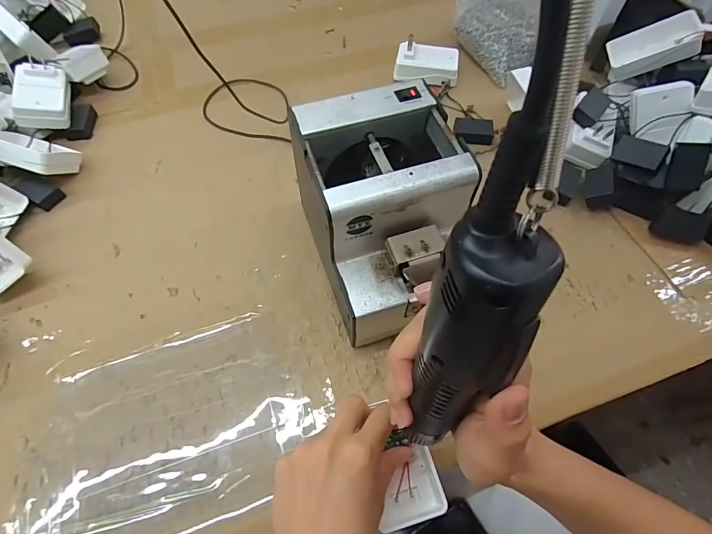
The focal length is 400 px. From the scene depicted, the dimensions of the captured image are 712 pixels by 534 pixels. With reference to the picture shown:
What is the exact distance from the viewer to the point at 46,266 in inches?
16.83

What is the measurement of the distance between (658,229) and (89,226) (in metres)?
0.642

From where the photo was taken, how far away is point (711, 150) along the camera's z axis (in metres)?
0.410

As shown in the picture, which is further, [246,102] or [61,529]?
[246,102]

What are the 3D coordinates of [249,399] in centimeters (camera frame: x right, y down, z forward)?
(-9.6, 11.9, 36.4)

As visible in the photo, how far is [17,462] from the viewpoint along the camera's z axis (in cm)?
33.5

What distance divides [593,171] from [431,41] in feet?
1.029

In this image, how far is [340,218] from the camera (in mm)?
296

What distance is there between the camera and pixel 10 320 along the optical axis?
1.309ft

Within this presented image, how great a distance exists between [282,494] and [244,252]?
0.249 meters

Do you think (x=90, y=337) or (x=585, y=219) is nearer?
(x=90, y=337)

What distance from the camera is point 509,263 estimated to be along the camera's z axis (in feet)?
0.423

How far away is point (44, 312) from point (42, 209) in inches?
5.33

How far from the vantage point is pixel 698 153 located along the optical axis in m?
0.411

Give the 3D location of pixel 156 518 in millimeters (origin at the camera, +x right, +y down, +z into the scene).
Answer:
(-156, 197, 316)

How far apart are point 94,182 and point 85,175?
1.5 cm

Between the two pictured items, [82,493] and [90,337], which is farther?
[90,337]

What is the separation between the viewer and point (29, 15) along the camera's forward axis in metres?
0.588

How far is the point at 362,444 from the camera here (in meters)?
0.266

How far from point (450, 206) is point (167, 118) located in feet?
1.384

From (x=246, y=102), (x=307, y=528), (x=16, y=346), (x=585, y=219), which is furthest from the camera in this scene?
(x=246, y=102)

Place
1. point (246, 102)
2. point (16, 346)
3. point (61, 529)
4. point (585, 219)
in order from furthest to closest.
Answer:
point (246, 102), point (585, 219), point (16, 346), point (61, 529)

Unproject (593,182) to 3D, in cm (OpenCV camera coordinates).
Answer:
(27.3, -9.8, 46.4)
